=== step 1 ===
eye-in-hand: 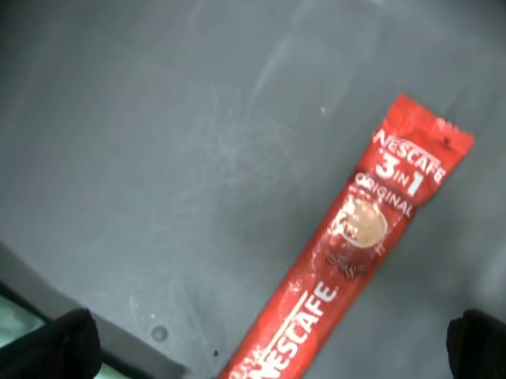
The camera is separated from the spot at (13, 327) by 151 mm.
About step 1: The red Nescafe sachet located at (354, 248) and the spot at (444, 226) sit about 37 mm from each other.
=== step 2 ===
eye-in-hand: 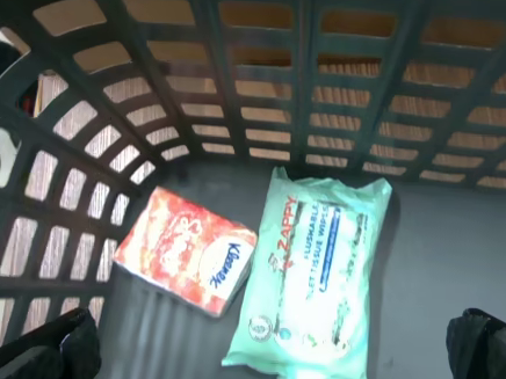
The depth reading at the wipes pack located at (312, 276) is 220 mm.
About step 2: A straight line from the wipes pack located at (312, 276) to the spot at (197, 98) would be 120 mm long.
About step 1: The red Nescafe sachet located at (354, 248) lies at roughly 142 mm from the camera.
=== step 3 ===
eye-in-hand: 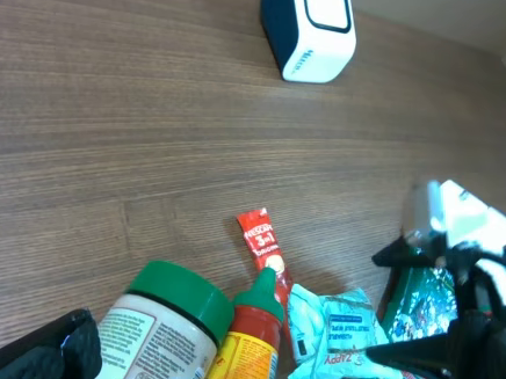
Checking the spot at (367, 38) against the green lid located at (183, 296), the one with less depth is the green lid located at (183, 296).
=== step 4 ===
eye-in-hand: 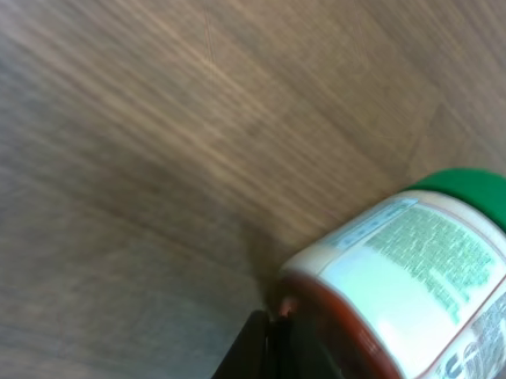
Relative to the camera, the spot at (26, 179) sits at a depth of 106 mm.
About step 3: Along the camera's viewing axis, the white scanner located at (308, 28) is 382 mm out.
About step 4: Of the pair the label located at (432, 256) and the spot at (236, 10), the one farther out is the spot at (236, 10).
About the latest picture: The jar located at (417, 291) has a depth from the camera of 96 mm.
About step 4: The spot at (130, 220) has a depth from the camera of 119 mm.
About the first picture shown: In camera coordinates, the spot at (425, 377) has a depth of 141 mm.
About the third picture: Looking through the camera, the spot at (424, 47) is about 662 mm away.
